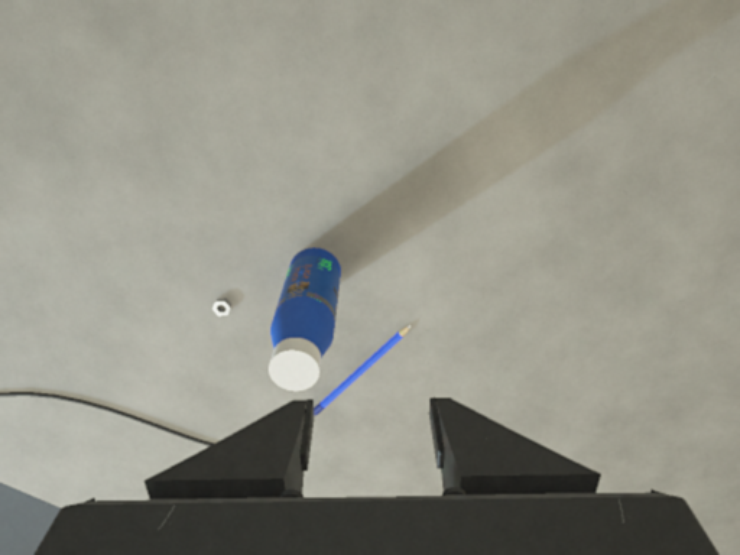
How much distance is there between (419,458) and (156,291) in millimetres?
299

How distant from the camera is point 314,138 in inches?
14.84

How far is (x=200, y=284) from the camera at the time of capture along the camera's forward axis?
434mm

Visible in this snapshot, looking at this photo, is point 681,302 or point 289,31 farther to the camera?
point 681,302

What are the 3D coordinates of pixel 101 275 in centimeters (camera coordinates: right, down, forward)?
(-22.0, -0.2, 43.1)

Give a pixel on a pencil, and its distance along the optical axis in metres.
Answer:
(360, 370), 0.467 metres

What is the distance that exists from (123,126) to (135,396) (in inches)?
9.95

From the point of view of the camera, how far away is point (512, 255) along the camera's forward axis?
420mm

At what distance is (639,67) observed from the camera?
0.353m

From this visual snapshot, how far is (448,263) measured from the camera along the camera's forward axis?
424 millimetres

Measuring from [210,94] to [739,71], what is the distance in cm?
36.0

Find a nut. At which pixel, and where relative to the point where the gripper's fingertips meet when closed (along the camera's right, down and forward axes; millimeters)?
(221,302), offset (-123, -18, 274)

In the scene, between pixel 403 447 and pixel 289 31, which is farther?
pixel 403 447

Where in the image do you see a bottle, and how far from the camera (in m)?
(305,318), 0.332 m

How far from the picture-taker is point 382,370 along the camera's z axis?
0.475 m

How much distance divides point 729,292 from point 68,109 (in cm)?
53.0

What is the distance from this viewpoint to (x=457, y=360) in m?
0.469

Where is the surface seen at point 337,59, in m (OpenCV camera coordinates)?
(-0.022, -0.146, 0.352)

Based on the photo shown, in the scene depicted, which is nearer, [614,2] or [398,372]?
[614,2]

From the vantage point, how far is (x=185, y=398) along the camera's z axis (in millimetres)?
492
